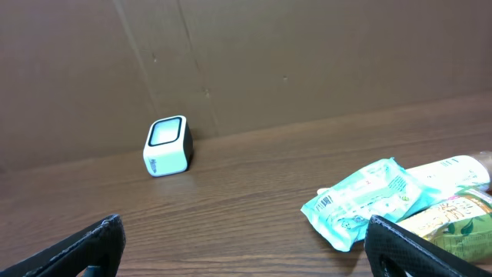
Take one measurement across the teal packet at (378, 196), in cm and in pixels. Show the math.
Real size ≈ 12.1 cm
Endpoints: (316, 230), (413, 177)
Size in pixels = sqrt((413 - 316)^2 + (230 - 177)^2) = 111 px
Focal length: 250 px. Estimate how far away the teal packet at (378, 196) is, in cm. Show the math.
Distance from the camera = focal length * real size / size in pixels = 250 * 12.1 / 111 = 27.3 cm
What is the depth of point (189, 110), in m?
0.65
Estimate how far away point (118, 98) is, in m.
0.65
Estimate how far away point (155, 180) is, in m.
0.53
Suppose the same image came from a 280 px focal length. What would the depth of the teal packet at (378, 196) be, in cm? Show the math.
Distance from the camera = focal length * real size / size in pixels = 280 * 12.1 / 111 = 30.5 cm
